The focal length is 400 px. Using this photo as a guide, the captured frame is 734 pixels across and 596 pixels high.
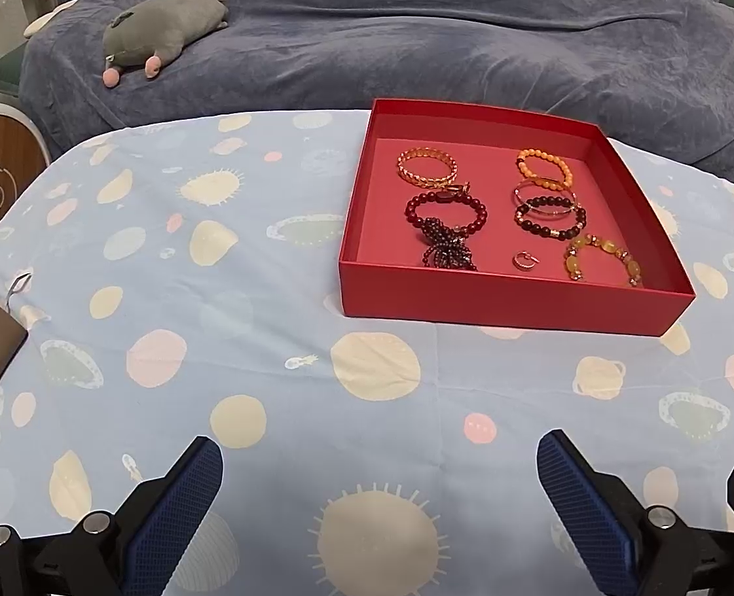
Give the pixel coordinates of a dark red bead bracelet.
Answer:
(444,212)

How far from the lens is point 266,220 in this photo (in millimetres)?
329

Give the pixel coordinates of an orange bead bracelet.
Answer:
(544,166)

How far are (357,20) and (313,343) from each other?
1.071m

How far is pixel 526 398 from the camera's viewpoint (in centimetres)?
22.3

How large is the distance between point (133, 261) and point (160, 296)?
0.059 metres

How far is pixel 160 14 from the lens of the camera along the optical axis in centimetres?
74.5

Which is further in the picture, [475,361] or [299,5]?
[299,5]

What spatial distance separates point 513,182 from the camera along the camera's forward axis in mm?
357

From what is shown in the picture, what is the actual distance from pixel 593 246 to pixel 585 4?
1.127 m

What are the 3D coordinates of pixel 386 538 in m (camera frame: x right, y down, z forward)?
(0.009, 0.120, 0.177)

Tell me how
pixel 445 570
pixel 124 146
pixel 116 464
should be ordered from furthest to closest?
pixel 124 146 → pixel 116 464 → pixel 445 570

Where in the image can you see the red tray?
(507,303)

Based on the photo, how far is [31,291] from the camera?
292 millimetres

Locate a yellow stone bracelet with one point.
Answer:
(602, 258)

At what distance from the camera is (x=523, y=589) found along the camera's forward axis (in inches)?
6.03

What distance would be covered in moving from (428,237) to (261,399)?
0.166m

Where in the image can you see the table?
[258,313]

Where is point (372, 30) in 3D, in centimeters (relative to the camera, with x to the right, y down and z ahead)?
(0.9, -66.9, 84.6)

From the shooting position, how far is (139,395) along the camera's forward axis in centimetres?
22.7

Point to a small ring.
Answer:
(524,260)

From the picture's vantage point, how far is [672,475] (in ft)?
0.590

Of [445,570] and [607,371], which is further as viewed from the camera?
[607,371]
